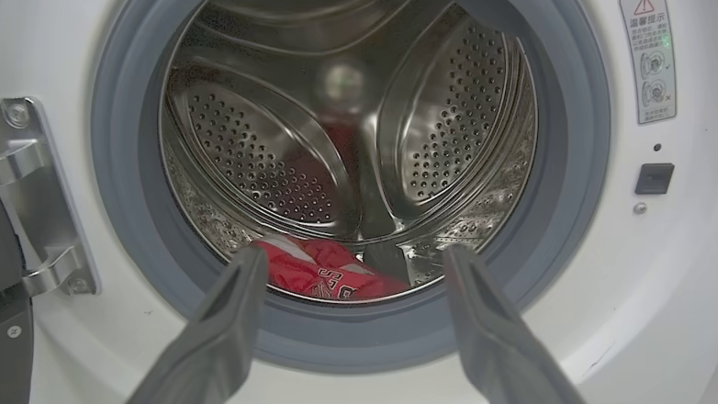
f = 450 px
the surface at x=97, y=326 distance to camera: 13.8 inches
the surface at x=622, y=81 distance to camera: 11.3 inches
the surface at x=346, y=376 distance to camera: 15.1 inches
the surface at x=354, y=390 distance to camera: 15.3 inches
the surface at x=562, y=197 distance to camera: 12.6 inches
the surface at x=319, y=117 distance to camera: 26.6 inches
